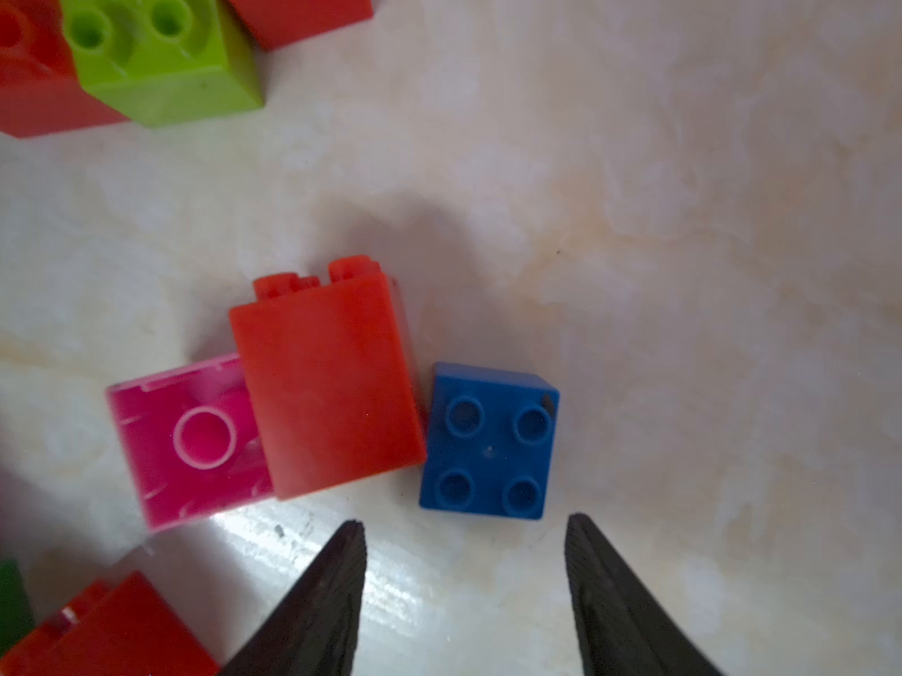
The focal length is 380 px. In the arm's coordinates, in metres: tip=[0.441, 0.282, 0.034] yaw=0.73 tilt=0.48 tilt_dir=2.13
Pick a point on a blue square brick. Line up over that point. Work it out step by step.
Blue square brick: at (487, 441)
Going straight down, the gripper lands at: (461, 503)
Error right in the picture ≈ 0.004 m
Error up in the picture ≈ 0.023 m
Picture right, in the arm's axes = (cos(yaw), sin(yaw)) = (cos(0.73), sin(0.73)) = (0.745, 0.667)
Picture up, in the arm's axes = (-sin(yaw), cos(yaw)) = (-0.667, 0.745)
Move = error right × picture right + error up × picture up = 0.004 × (0.745, 0.667) + 0.023 × (-0.667, 0.745) = (-0.012, 0.020) m
Goal = tip + move = (0.441, 0.282) + (-0.012, 0.020) = (0.429, 0.302) m
Distance to move = √((-0.012)² + 0.020²) = 0.023 m
Lined up already (within 0.02 m)? 0.023 ≥ 0.02, so no
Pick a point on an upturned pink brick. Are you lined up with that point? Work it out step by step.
Upturned pink brick: at (195, 441)
Going straight down, the gripper lands at: (461, 503)
Error right in the picture ≈ -0.064 m
Error up in the picture ≈ 0.024 m
Picture right, in the arm's axes = (cos(yaw), sin(yaw)) = (cos(0.73), sin(0.73)) = (0.745, 0.667)
Picture up, in the arm's axes = (-sin(yaw), cos(yaw)) = (-0.667, 0.745)
Move = error right × picture right + error up × picture up = -0.064 × (0.745, 0.667) + 0.024 × (-0.667, 0.745) = (-0.064, -0.025) m
Goal = tip + move = (0.441, 0.282) + (-0.064, -0.025) = (0.377, 0.257) m
Distance to move = √((-0.064)² + (-0.025)²) = 0.069 m
Lined up (within 0.02 m)? 0.069 ≥ 0.02, so no
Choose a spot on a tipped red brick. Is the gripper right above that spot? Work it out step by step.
Tipped red brick: at (327, 386)
Going straight down, the gripper lands at: (461, 503)
Error right in the picture ≈ -0.032 m
Error up in the picture ≈ 0.038 m
Picture right, in the arm's axes = (cos(yaw), sin(yaw)) = (cos(0.73), sin(0.73)) = (0.745, 0.667)
Picture up, in the arm's axes = (-sin(yaw), cos(yaw)) = (-0.667, 0.745)
Move = error right × picture right + error up × picture up = -0.032 × (0.745, 0.667) + 0.038 × (-0.667, 0.745) = (-0.049, 0.007) m
Goal = tip + move = (0.441, 0.282) + (-0.049, 0.007) = (0.392, 0.289) m
Distance to move = √((-0.049)² + 0.007²) = 0.049 m
Lined up (within 0.02 m)? 0.049 ≥ 0.02, so no
